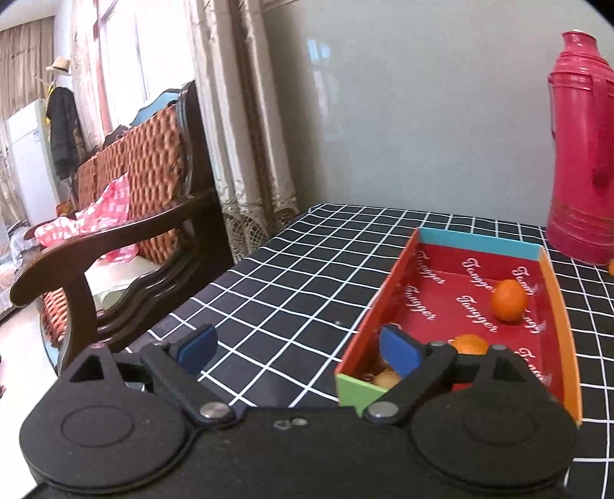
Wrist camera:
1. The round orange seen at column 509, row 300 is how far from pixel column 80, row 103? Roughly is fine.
Approximately 218 cm
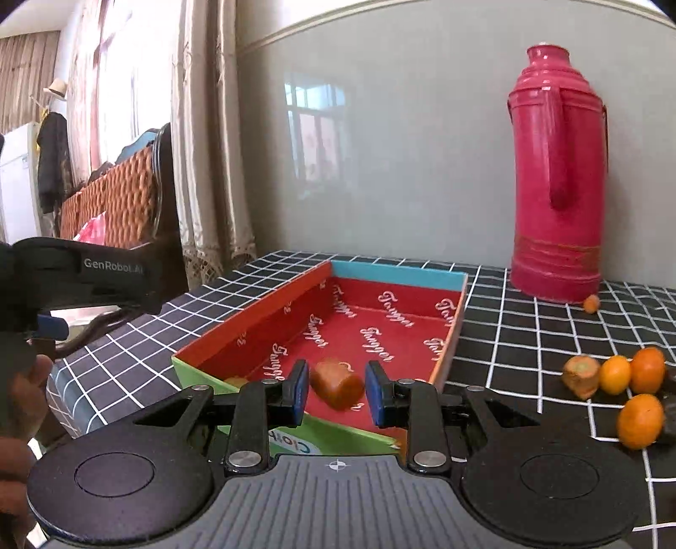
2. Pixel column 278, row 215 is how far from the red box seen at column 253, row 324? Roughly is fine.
Approximately 49 cm
